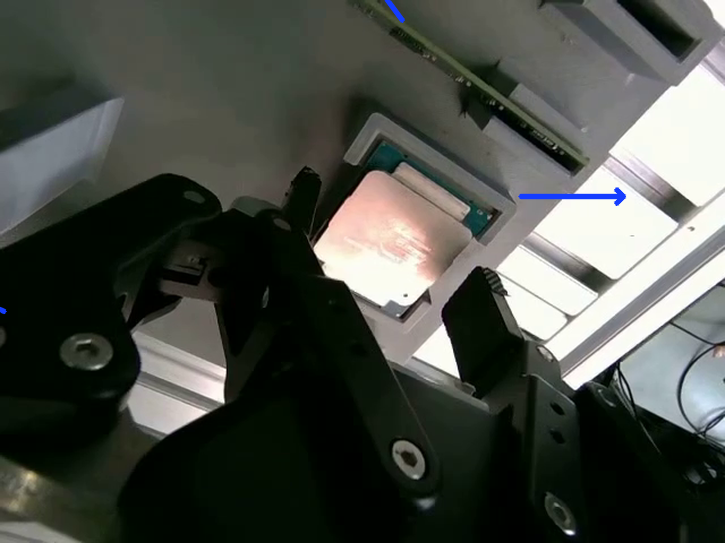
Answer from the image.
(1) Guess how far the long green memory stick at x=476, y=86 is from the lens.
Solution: Approximately 11.9 centimeters.
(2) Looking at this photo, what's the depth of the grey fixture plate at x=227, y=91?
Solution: Approximately 13.8 centimeters.
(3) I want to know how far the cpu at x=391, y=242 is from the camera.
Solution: Approximately 15.0 centimeters.
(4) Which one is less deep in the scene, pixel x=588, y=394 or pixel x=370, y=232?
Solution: Pixel x=588, y=394.
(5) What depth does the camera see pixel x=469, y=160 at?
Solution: Approximately 14.9 centimeters.
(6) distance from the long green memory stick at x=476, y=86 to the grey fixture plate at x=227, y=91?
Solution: Approximately 7.5 centimeters.
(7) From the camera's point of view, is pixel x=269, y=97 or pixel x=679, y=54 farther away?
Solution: Pixel x=269, y=97.
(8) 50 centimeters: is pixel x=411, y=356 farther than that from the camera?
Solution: No.
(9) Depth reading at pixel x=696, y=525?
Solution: Approximately 7.8 centimeters.
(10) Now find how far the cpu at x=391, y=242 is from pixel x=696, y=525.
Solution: Approximately 10.2 centimeters.
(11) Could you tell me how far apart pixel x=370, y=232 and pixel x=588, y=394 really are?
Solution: Approximately 7.8 centimeters.
